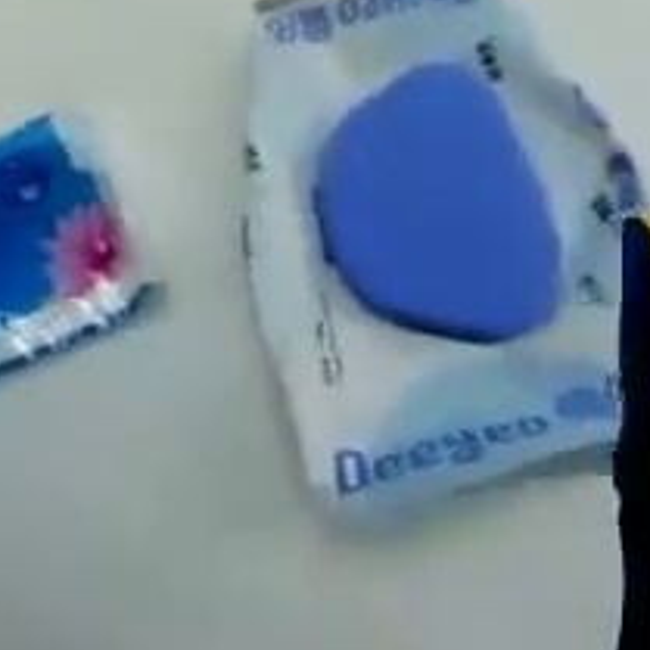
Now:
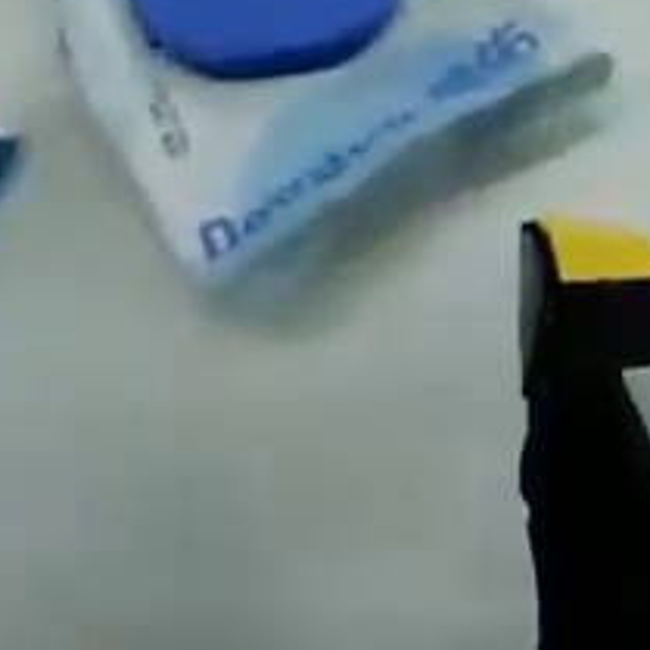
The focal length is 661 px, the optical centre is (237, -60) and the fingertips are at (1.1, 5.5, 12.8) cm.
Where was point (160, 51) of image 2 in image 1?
[333, 267]
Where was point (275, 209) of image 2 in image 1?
[407, 464]
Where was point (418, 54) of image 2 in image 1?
[557, 364]
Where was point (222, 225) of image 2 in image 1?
[354, 457]
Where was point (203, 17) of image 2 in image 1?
[384, 255]
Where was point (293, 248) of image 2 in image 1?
[418, 509]
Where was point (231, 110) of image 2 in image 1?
[386, 352]
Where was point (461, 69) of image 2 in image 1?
[589, 394]
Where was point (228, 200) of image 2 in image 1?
[366, 438]
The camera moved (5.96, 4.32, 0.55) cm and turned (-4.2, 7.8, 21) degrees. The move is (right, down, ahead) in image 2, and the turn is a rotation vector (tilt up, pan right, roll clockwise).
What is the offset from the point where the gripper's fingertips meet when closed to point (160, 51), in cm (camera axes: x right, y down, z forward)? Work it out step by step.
In image 1: (333, 267)
Lens distortion: too large to triangulate
Depth ≈ 19.2 cm
Right of the camera = (x − centre x) × depth / focal length = (160 − 237) × 19.2 / 661 = -2.2 cm
Down from the camera = (y − centre y) × depth / focal length = (51 − (-60)) × 19.2 / 661 = 3.2 cm
From the fingertips = (right, down, depth) − fingertips = (-2.2, 3.2, 19.2) − (1.1, 5.5, 12.8) = (-3.3, -2.3, 6.4) cm
Is that point where the fingertips would close? no
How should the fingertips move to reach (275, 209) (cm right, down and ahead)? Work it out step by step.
In image 1: (407, 464)
Lens distortion: too large to triangulate
Depth ≈ 13.3 cm
Right of the camera ≈ 0.8 cm
Down from the camera ≈ 5.8 cm
From the fingertips = (right, down, depth) − fingertips = (0.8, 5.8, 13.3) − (1.1, 5.5, 12.8) = (-0.3, 0.3, 0.5) cm
Is that point where the fingertips would close? maybe
